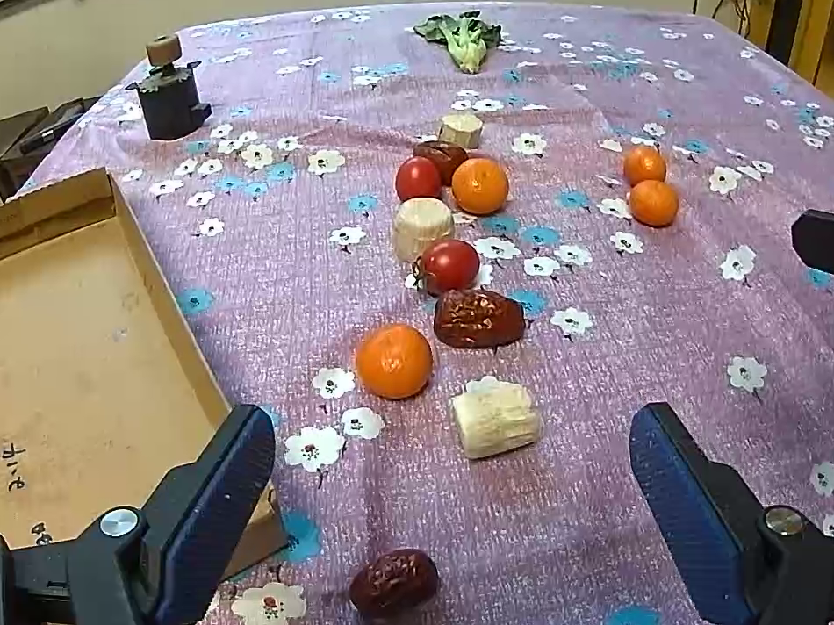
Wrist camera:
[request] Which edge of the photo, left or right, is the cardboard tray near <31, 380> nearer to?
1. right 2. left
[reply] 2
[request] Would the right arm have the shorter reach to the cardboard tray near <31, 380>, if arms stood at the photo's left and right edges?
1. yes 2. no
[reply] 2
